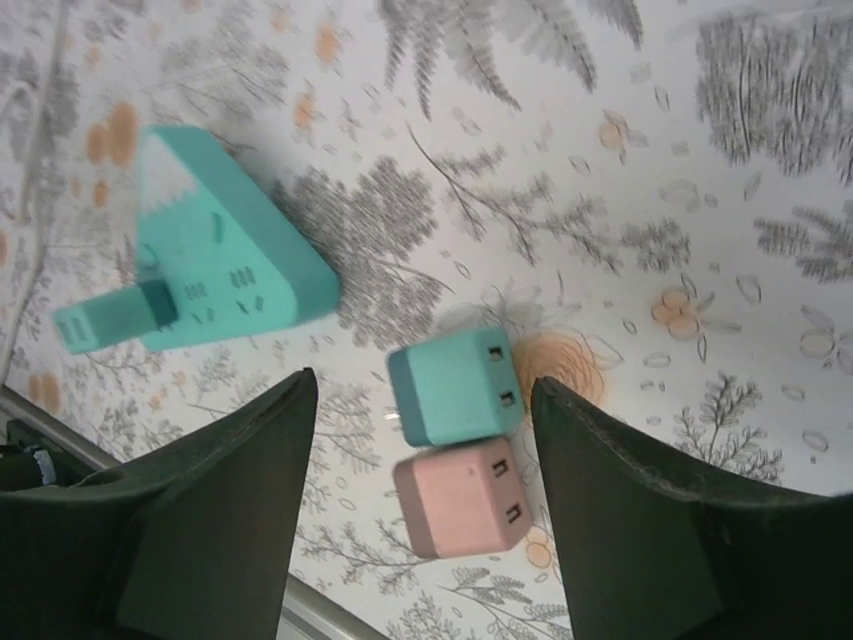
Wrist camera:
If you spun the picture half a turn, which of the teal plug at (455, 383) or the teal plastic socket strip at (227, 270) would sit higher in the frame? the teal plug
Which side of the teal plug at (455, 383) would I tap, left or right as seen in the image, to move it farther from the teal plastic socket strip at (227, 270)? left
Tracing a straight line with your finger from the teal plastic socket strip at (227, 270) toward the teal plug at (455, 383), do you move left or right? right
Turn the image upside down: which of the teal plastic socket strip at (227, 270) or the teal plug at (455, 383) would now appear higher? the teal plug
